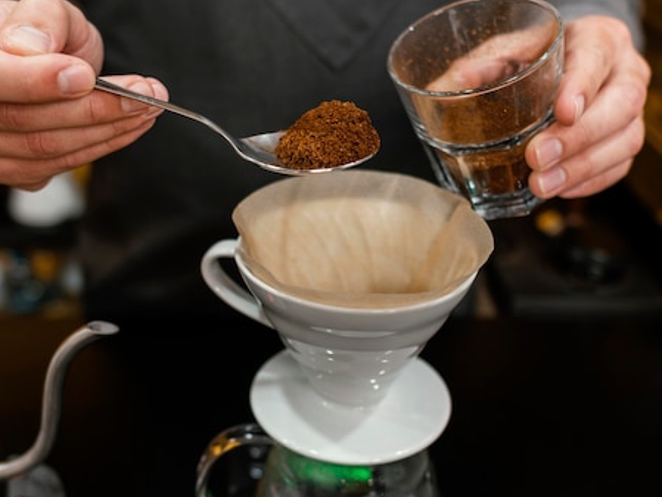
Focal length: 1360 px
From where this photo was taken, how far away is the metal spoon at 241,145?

around 633 millimetres

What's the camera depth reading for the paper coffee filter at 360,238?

around 646 millimetres

